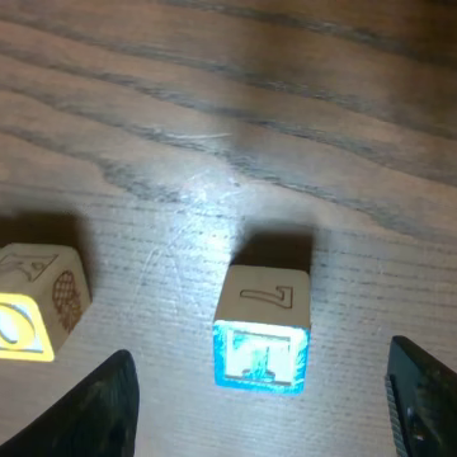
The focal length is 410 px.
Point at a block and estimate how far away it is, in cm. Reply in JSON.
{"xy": [262, 325], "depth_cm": 12.6}
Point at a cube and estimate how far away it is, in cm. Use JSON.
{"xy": [22, 302], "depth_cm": 13.3}
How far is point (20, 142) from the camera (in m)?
0.139
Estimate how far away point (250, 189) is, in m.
0.137
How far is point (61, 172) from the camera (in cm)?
14.2
